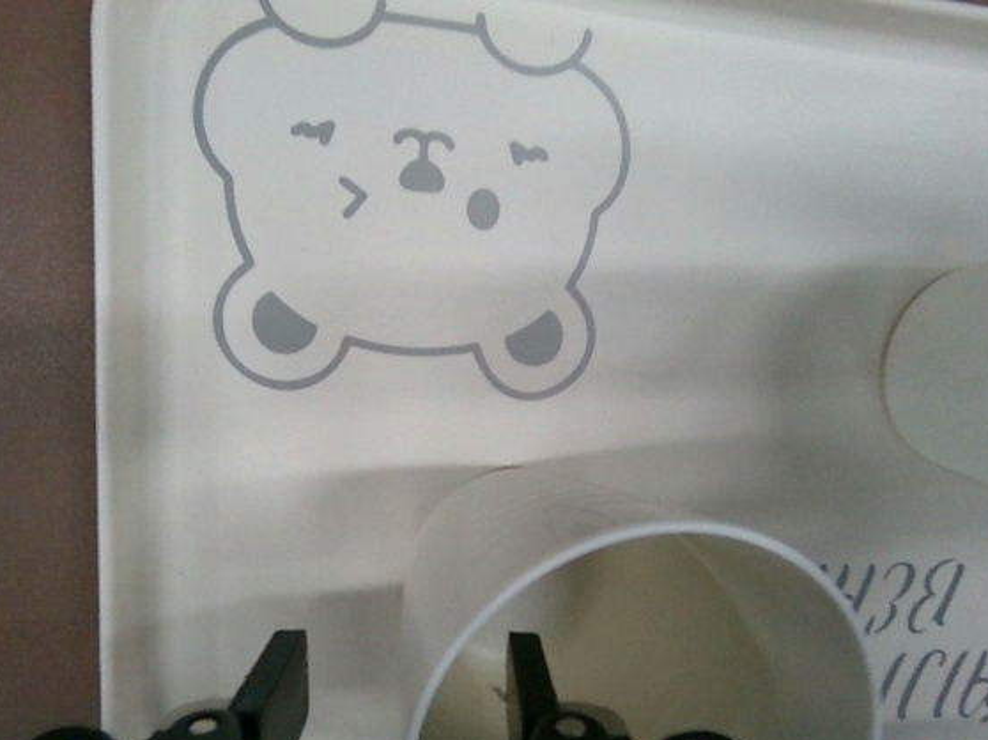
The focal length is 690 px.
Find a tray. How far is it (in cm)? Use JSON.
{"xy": [420, 246], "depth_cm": 16.6}
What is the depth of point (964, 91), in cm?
18.3
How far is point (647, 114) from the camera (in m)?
0.17
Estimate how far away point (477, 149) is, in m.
0.17
